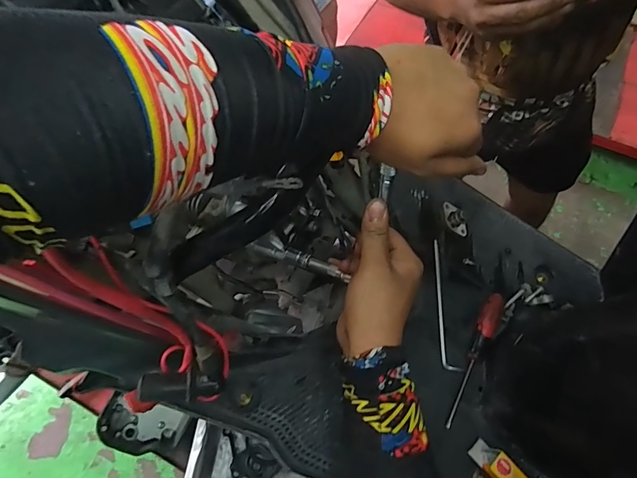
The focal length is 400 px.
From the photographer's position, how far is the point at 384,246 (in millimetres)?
343

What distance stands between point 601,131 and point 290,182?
171.2cm

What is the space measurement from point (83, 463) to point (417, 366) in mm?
1346

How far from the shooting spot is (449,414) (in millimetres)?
434

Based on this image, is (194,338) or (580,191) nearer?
(194,338)

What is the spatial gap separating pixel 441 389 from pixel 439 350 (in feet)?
0.144

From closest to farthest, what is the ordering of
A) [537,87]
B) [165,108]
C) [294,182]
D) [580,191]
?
[165,108] → [294,182] → [537,87] → [580,191]

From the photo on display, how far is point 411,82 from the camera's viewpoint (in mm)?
275

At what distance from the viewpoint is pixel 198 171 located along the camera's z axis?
191mm

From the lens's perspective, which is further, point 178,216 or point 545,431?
point 545,431

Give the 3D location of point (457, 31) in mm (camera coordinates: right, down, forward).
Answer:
(226, -337, 637)

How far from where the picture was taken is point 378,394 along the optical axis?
12.72 inches

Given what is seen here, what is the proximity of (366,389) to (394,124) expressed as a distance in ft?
0.692

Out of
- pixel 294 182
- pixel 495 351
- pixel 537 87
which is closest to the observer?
pixel 294 182

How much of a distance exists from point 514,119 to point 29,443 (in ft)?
5.565

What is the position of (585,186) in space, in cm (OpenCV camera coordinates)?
(113.7, -22.4, 163.0)

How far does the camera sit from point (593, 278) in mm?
518

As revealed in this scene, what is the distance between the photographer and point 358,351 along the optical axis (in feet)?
1.099

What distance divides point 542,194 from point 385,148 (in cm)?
89.7

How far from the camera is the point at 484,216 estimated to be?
0.543 m

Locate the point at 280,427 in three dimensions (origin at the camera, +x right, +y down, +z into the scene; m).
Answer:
(-0.038, 0.192, 0.417)

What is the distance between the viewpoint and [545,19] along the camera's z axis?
0.429 meters

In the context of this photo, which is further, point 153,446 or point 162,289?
point 153,446
